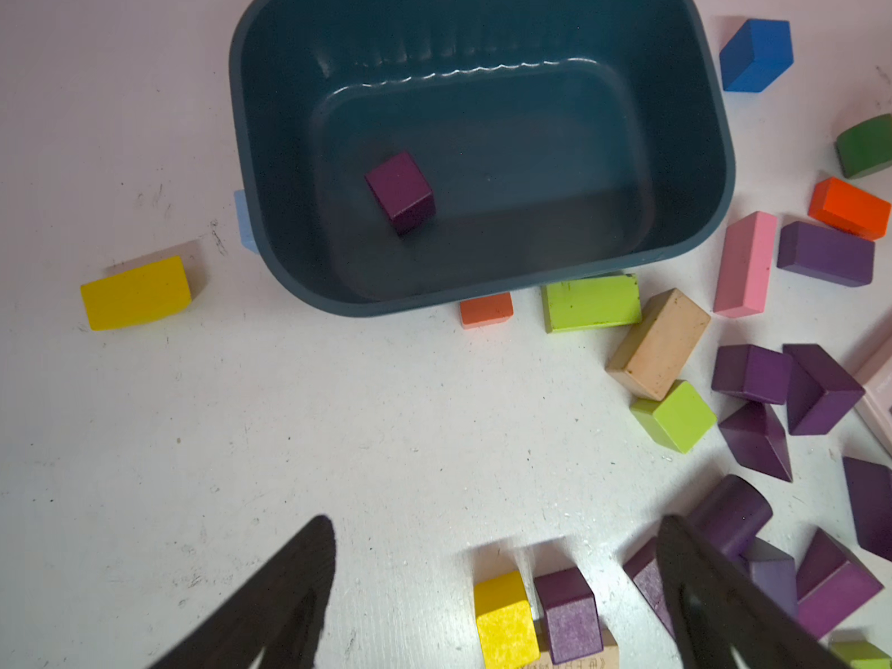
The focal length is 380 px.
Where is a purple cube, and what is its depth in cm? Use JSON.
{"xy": [568, 612], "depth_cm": 20.3}
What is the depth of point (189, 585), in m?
0.211
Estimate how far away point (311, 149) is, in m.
0.234
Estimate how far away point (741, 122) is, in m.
0.275
